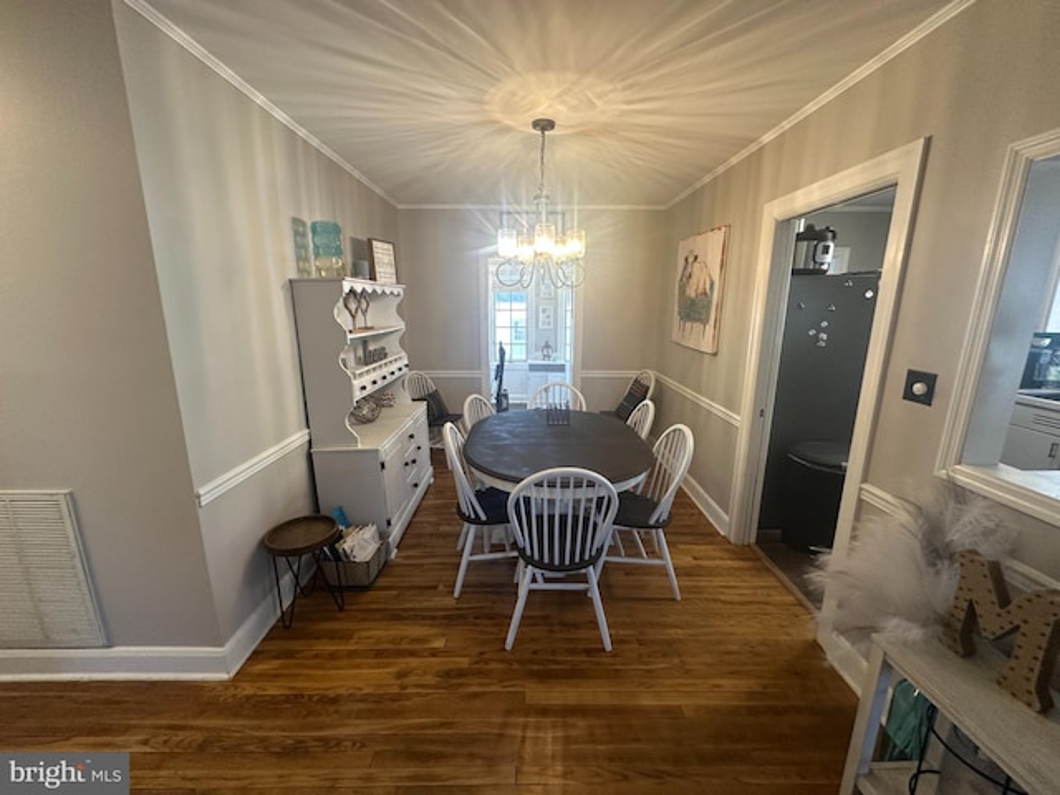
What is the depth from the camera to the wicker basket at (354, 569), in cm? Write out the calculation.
Opposite edges: (323, 572), (388, 552)
Physical size across the view ≈ 37.6 cm
Size in the image = √((388 - 323)² + (572 - 552)²) = 68 px
Focal length ≈ 420 px
Depth = focal length · physical size / size in the image = 420 · 37.6 / 68 = 232.2 cm
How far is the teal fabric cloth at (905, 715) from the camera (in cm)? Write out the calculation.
Opposite edges: (908, 682), (892, 759)
Physical size across the view ≈ 24.3 cm
Size in the image = √((908 - 892)² + (759 - 682)²) = 79 px
Depth = focal length · physical size / size in the image = 420 · 24.3 / 79 = 129.2 cm
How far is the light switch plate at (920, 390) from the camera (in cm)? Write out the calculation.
Opposite edges: (923, 370), (917, 404)
Physical size across the view ≈ 11.9 cm
Size in the image = √((923 - 917)² + (404 - 370)²) = 35 px
Depth = focal length · physical size / size in the image = 420 · 11.9 / 35 = 142.8 cm
